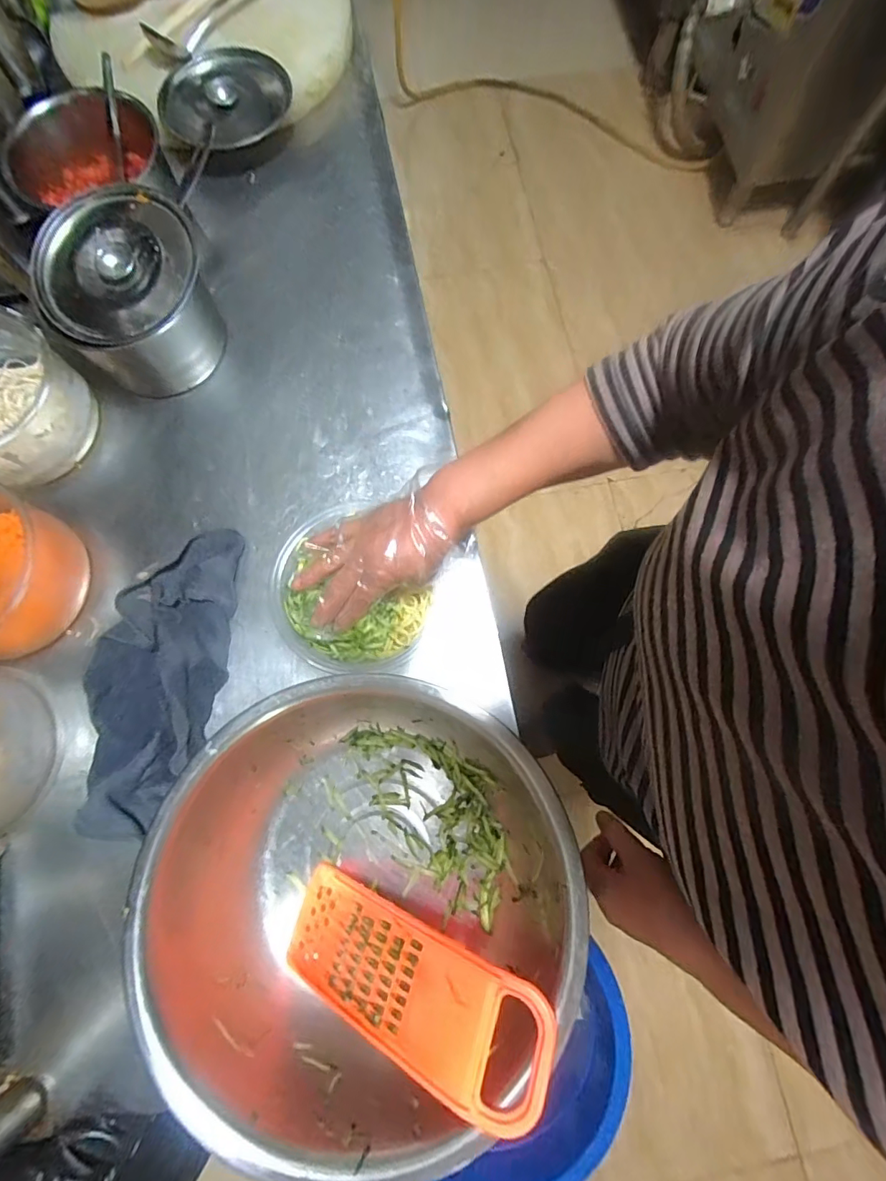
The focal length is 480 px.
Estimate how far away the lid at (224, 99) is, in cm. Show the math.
Edge pixels: (156, 99), (292, 99)
True size ≈ 18.1 cm
Apparent size = 292 − 156 = 136 px
Distance from the camera = focal length × true size ÷ apparent size = 480 × 18.1 ÷ 136 = 63.9 cm
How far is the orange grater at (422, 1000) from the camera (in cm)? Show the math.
Edge pixels: (293, 930), (548, 1084)
True size ≈ 24.0 cm
Apparent size = √((548 − 293)² + (1084 − 930)²) = 298 px
Distance from the camera = focal length × true size ÷ apparent size = 480 × 24.0 ÷ 298 = 38.7 cm
